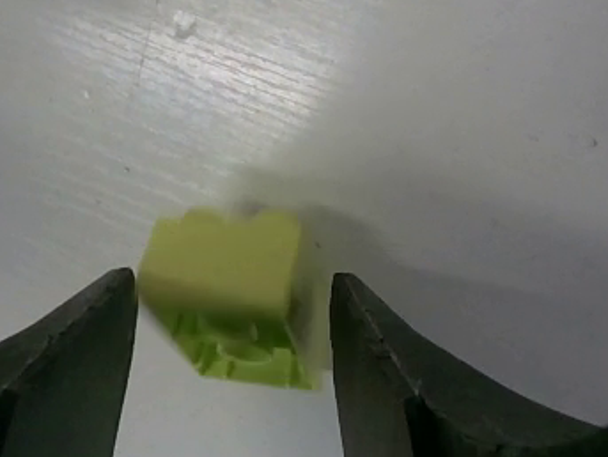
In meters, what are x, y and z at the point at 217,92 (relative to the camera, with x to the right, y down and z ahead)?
(-0.020, -0.031, 0.155)

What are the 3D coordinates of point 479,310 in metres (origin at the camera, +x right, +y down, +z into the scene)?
(0.038, 0.018, 0.156)

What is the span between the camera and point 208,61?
0.15m

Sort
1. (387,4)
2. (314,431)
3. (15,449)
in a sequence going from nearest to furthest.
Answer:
1. (15,449)
2. (387,4)
3. (314,431)

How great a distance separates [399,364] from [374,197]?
6.3 centimetres

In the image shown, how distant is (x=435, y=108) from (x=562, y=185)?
0.03 m

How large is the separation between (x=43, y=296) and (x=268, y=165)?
0.08m

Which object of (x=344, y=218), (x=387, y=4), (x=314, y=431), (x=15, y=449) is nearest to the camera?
(x=15, y=449)

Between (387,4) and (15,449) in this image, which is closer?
(15,449)

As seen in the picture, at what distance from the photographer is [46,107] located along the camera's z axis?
170 millimetres

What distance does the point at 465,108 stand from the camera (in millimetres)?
140

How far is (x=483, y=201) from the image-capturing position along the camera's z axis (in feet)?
0.48

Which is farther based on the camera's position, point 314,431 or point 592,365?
point 314,431

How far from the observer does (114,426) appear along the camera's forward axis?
0.13 meters

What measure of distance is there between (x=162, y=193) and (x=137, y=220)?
11 millimetres

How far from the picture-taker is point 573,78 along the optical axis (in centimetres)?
13.2

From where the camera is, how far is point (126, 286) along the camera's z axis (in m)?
0.14

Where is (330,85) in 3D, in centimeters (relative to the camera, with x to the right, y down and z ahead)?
(0.5, -3.0, 14.6)

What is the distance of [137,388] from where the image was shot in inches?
7.79

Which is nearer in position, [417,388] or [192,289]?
[417,388]

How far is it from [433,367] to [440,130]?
0.06 metres

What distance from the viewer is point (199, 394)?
191 mm

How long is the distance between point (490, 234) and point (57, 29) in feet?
0.36
